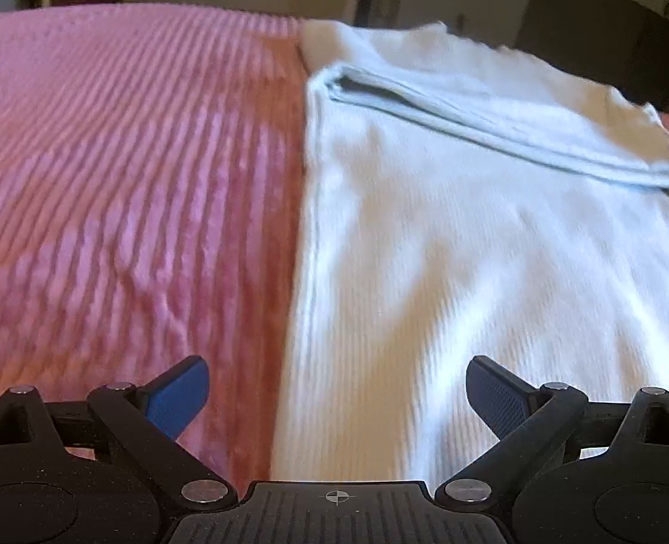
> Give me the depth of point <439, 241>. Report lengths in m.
~0.26 m
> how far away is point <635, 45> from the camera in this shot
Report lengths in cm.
~149 cm
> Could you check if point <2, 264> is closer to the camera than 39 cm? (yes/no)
Yes
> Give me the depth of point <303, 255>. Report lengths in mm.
~243 mm
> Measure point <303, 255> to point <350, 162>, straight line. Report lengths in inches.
~3 in
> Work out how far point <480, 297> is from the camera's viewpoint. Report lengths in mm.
~245 mm
